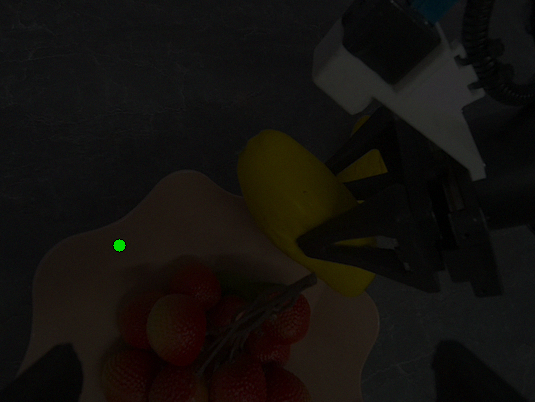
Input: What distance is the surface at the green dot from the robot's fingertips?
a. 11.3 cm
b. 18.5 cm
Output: b.
